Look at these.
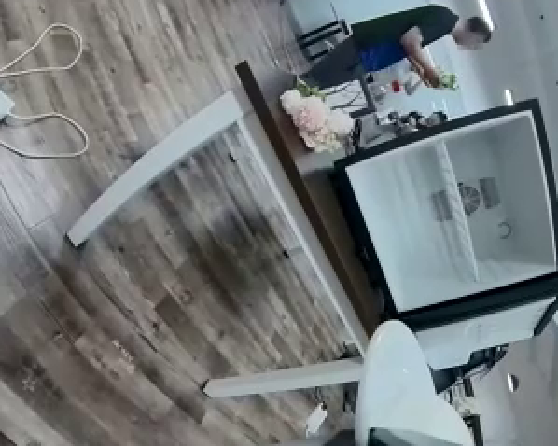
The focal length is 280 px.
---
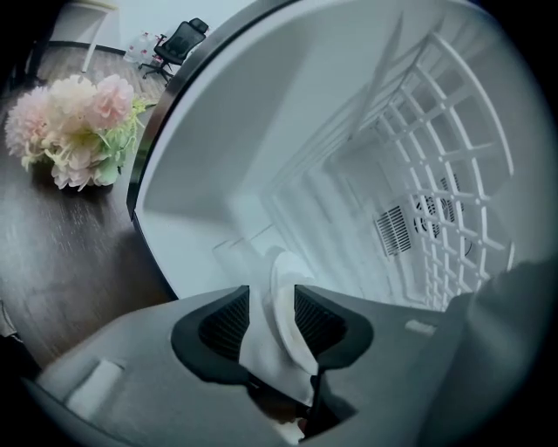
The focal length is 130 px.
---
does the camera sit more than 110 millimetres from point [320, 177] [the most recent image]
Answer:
Yep.
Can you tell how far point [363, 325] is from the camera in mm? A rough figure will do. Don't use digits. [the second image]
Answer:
Forty-seven millimetres.
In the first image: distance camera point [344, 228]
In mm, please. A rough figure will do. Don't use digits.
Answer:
Six hundred forty millimetres.
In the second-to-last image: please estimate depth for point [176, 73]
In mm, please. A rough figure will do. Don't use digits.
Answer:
One thousand six hundred sixteen millimetres.
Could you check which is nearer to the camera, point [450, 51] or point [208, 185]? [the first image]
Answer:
Point [208, 185].
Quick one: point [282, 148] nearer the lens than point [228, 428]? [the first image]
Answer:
Yep.
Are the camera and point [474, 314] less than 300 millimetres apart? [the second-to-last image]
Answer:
Nope.
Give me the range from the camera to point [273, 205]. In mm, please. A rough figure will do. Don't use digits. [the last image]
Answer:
Two hundred thirty-nine millimetres.
